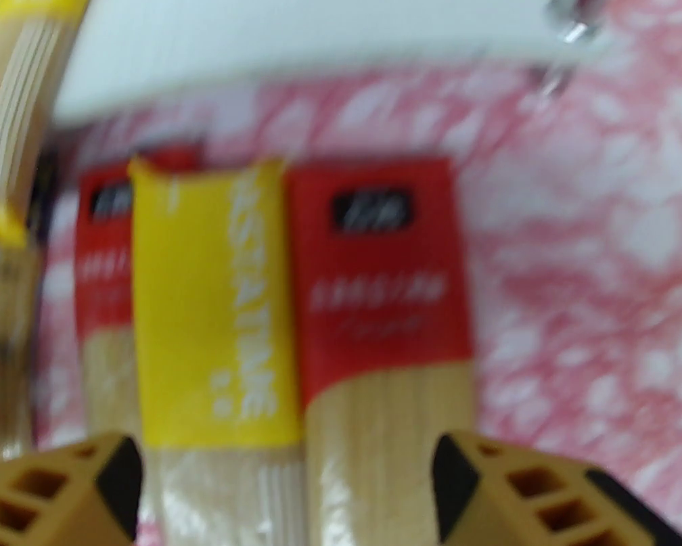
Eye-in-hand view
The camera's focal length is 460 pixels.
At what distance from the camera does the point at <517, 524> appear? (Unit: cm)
5.9 centimetres
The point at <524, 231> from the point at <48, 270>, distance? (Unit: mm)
307 millimetres
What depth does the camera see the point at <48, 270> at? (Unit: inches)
10.6 inches
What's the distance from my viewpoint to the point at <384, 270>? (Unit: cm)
20.7 centimetres
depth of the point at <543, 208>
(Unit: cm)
23.0 centimetres
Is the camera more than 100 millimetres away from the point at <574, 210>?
yes
